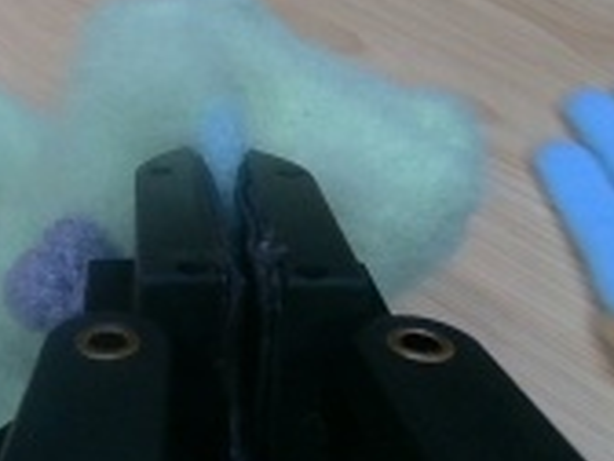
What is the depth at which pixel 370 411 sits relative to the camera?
71 mm

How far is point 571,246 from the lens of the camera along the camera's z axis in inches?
10.14

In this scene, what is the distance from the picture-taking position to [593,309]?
0.814ft

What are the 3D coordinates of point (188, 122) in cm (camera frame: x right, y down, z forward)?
(-1.3, -1.2, 8.7)

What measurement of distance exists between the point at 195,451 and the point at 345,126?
0.127 feet

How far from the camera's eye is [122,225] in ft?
0.300

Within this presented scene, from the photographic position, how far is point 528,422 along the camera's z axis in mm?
67

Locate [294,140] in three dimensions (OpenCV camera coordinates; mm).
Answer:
(-2, -10, 89)

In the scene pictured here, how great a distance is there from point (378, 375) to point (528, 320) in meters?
0.179

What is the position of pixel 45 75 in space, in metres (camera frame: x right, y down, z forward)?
(-0.082, -0.049, 0.237)

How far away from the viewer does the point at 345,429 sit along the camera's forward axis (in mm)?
78

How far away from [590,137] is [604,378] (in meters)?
0.080

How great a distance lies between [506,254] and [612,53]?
0.104 metres

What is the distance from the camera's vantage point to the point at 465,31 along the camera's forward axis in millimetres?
295

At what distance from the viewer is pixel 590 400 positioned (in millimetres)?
233

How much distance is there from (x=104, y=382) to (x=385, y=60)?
0.230 meters

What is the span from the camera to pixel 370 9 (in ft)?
0.949
